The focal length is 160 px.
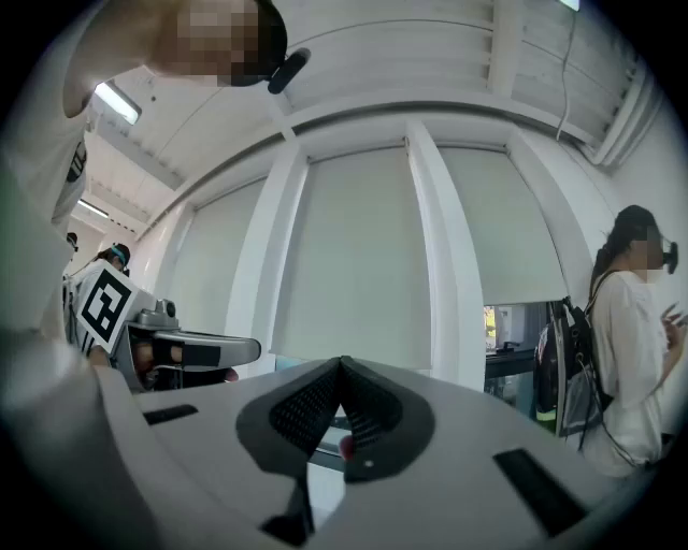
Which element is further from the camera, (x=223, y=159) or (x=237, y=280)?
(x=223, y=159)

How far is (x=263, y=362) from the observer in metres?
0.661

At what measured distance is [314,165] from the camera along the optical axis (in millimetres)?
1099

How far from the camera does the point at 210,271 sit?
1076 mm

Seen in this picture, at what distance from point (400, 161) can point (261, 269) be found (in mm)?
1053

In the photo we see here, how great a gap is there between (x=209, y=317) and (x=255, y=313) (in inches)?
25.43

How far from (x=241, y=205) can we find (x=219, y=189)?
2.018 ft

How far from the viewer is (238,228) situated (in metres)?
1.119

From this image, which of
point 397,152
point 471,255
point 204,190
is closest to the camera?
point 471,255

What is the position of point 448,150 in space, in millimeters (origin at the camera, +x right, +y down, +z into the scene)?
(718, -864, 833)

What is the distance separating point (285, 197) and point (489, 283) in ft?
3.765

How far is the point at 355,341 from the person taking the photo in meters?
0.658

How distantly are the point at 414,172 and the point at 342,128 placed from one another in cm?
61.0

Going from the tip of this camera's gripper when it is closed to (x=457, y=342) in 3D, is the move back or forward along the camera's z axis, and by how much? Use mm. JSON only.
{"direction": "forward", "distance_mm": 301}

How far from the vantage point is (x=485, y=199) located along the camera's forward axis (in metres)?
0.672

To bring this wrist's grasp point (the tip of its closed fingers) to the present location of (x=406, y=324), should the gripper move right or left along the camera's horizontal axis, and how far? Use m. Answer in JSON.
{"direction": "right", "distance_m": 0.262}

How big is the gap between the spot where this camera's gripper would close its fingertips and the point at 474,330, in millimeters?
496

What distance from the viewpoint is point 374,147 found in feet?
3.207

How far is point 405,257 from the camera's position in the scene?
2.322ft

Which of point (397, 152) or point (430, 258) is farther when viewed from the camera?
point (397, 152)

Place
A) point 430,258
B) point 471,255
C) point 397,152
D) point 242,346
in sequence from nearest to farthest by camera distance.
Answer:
point 242,346
point 471,255
point 430,258
point 397,152

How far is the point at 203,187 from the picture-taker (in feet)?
4.500

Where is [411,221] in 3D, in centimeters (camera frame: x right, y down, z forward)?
(33.3, -27.3, 75.1)

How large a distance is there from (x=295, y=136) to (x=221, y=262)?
3.702 ft

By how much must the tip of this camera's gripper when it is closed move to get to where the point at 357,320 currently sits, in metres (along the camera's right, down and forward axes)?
(0.063, 0.138, 0.575)

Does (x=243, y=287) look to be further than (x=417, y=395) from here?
Yes

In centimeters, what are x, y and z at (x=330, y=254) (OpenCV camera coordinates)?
(-7.0, -11.4, 81.5)
